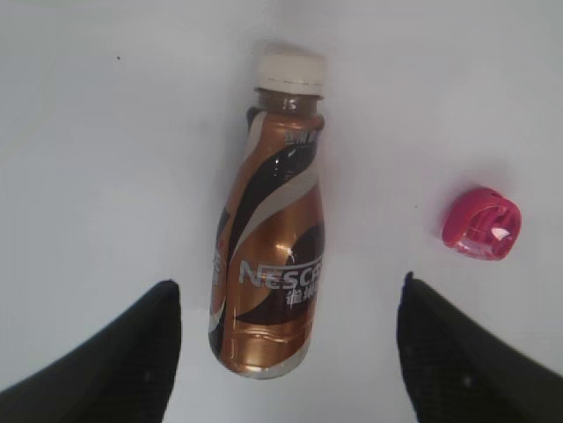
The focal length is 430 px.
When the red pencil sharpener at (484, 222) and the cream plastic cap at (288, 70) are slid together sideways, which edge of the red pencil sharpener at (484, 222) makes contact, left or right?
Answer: Left
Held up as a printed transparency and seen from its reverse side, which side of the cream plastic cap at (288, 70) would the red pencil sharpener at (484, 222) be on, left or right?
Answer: Left
